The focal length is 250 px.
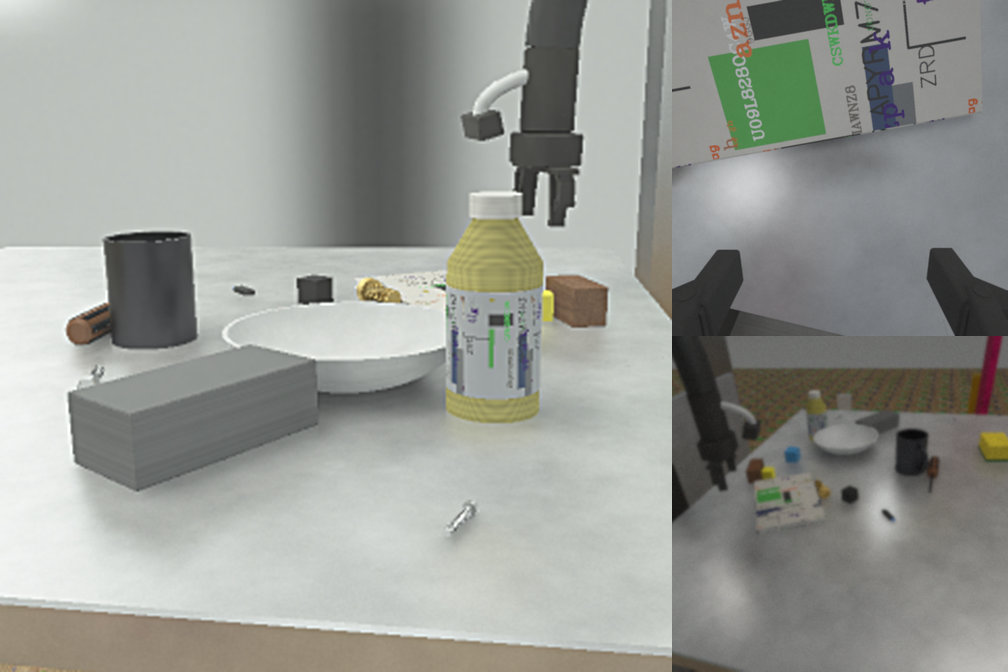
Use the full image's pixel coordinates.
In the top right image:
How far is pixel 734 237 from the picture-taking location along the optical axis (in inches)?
6.56

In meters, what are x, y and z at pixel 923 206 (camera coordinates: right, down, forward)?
(0.057, 0.026, 0.168)

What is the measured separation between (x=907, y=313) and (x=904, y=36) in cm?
19.2

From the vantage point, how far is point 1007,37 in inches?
5.62

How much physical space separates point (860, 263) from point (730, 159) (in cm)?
11.3

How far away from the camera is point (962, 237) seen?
0.17m

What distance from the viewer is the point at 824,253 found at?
17.3 cm

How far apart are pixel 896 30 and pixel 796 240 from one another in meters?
0.14

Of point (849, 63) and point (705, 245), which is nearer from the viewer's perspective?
point (849, 63)

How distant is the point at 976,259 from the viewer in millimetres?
180

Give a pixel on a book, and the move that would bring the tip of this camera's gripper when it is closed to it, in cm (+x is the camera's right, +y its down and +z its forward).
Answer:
(816,71), offset (-1.1, -8.9, 3.8)

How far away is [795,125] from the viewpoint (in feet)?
0.46

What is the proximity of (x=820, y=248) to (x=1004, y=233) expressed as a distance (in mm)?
131

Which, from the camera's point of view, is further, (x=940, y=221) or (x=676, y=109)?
(x=940, y=221)

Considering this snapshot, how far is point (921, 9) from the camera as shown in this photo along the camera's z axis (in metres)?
0.13

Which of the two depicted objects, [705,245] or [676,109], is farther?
[705,245]

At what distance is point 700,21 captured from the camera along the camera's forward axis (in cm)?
12.4

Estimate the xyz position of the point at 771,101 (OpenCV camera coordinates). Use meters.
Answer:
(-0.038, -0.036, 0.136)
